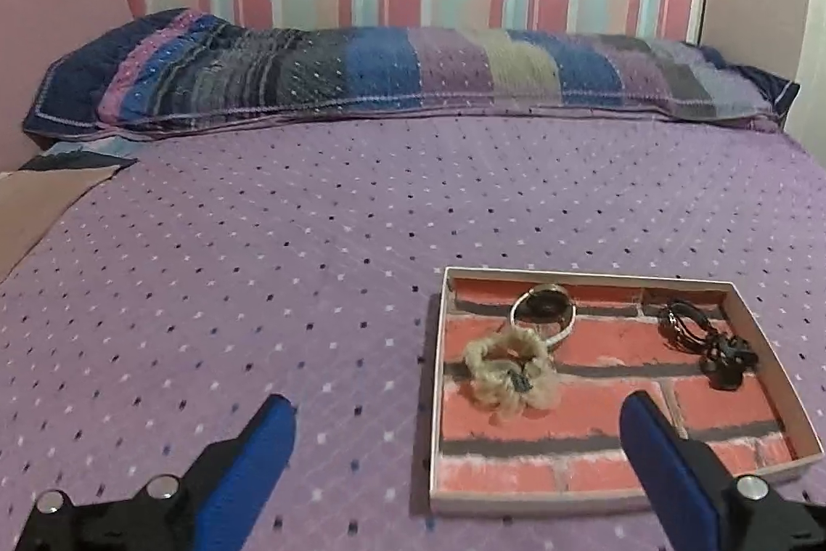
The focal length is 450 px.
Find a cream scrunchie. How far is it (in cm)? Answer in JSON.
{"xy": [512, 371], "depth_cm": 35.5}
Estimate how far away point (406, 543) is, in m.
0.256
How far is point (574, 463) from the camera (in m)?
0.309
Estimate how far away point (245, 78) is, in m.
0.894
